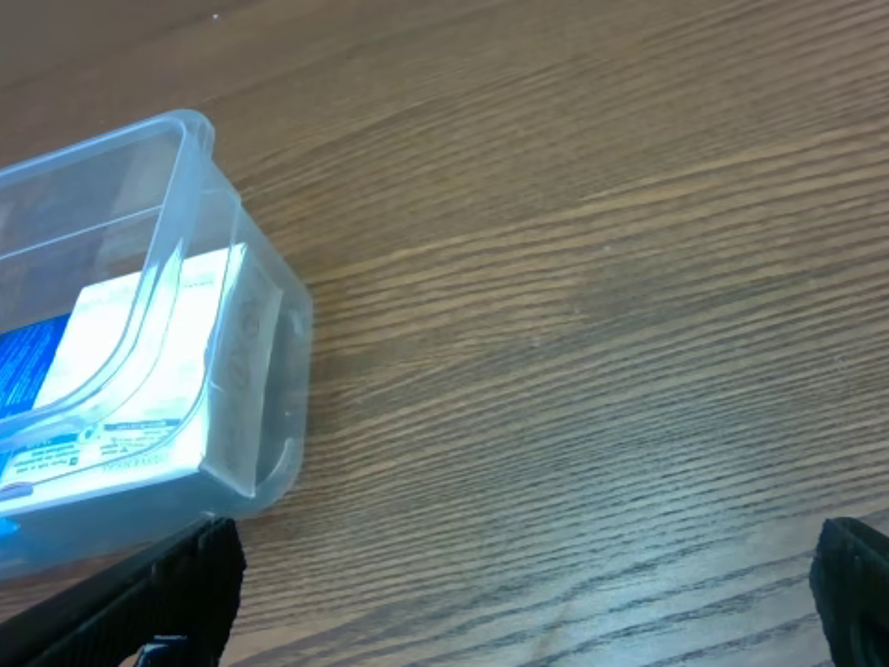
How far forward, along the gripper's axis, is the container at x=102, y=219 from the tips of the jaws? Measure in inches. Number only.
7.2
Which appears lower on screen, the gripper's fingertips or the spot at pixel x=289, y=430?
the gripper's fingertips
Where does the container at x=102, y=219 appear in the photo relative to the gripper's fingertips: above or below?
above
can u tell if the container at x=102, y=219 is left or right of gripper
left
